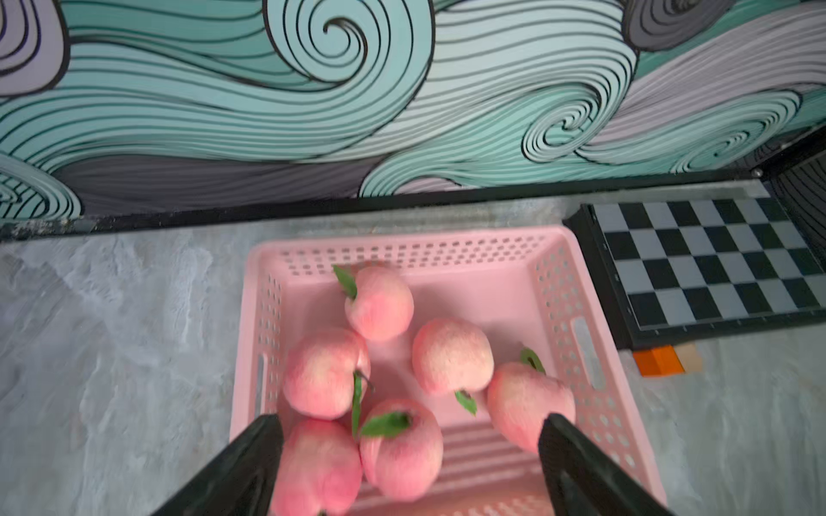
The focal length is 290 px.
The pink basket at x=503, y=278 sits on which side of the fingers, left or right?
right
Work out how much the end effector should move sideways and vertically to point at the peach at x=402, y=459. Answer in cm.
left: 0.4 cm, down: 15.2 cm
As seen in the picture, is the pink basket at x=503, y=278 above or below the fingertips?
above
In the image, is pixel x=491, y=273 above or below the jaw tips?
above
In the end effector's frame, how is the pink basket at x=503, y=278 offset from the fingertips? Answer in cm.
right: 12.8 cm, down: 10.6 cm, forward: 27.5 cm
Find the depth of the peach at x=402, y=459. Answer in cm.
roughly 23.5 cm
